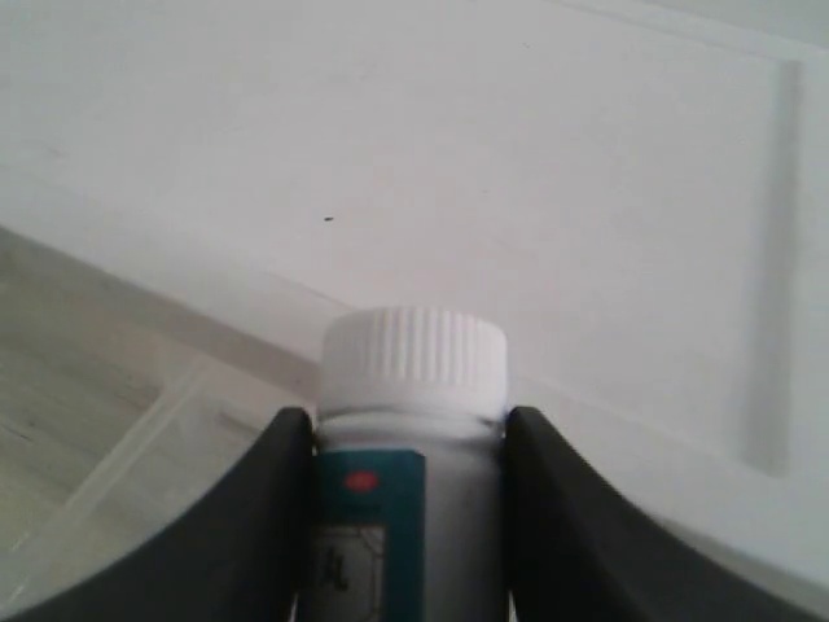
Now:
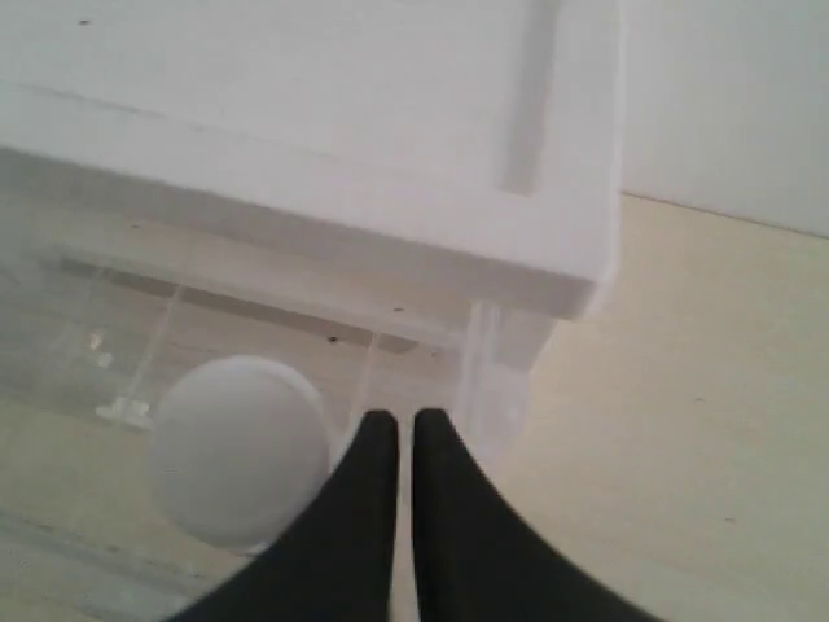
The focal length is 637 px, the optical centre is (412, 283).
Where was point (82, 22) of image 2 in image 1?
[326, 220]
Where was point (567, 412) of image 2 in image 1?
out of view
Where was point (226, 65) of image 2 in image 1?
[447, 278]
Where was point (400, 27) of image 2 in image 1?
[615, 264]
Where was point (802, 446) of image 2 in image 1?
out of view
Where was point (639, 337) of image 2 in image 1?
hidden
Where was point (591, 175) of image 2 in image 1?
out of view
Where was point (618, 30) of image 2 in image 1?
out of view
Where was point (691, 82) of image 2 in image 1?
out of view
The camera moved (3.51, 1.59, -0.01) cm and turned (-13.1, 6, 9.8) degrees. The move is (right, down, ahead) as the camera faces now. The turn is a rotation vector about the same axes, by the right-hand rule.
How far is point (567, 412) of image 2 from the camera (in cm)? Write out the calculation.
Same point in image 1: out of view, so can't triangulate
Depth by eye ≈ 36.6 cm
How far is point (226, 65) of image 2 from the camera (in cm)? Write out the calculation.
Same point in image 1: (447, 278)
Lens distortion: small
Corrected for the turn = (447, 278) rotated by (13.1, -6, -9.8) degrees = (366, 130)
Parallax in x = 366 − 226 = 140 px
Pixels from centre = 366 − 412 = -46 px
Depth = (focal length × move right − pixels from centre × move ahead) / parallax = (637 × 3.51 − (-46) × (-0.01)) / 140 = (2235.87 − 0.46) / 140 = 2235.41 / 140 = 16.0 cm
